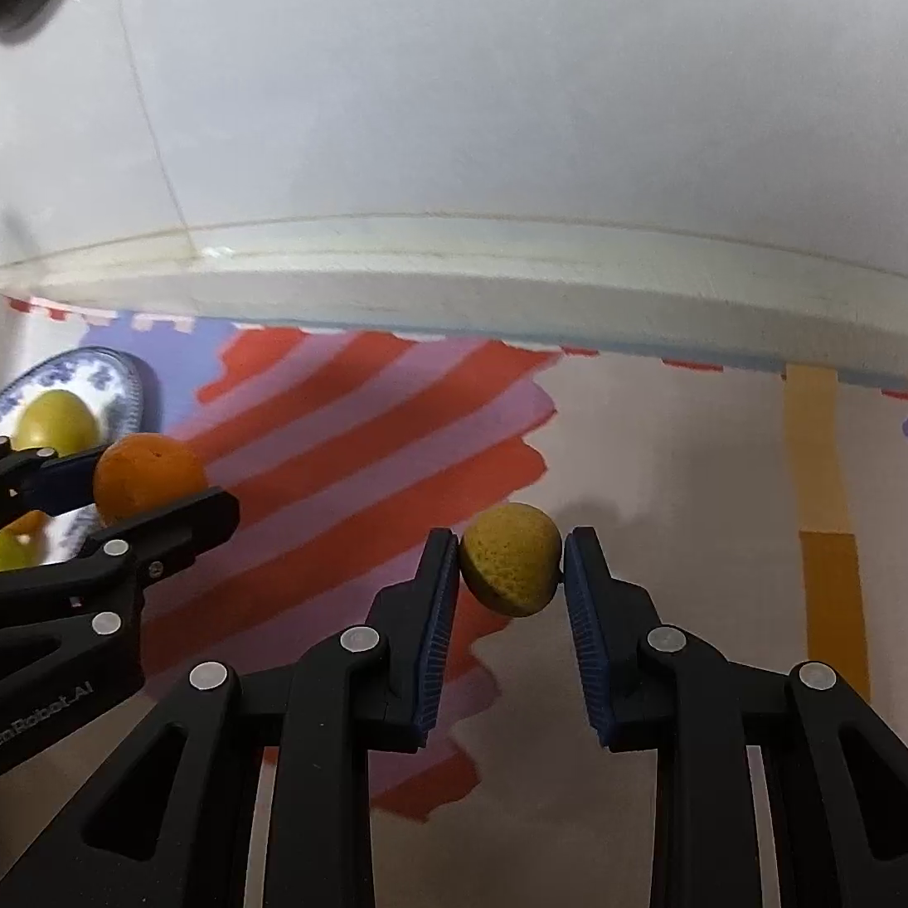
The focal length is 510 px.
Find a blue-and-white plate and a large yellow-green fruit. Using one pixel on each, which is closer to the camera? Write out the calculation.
Blue-and-white plate: pixel (99, 376), depth ≈ 23.2 cm
Large yellow-green fruit: pixel (510, 551), depth ≈ 11.0 cm
Depths: 11.0 < 23.2
Answer: large yellow-green fruit
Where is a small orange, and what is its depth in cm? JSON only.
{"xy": [141, 473], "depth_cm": 11.9}
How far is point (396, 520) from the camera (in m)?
0.176
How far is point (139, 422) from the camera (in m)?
0.206
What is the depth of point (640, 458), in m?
0.186
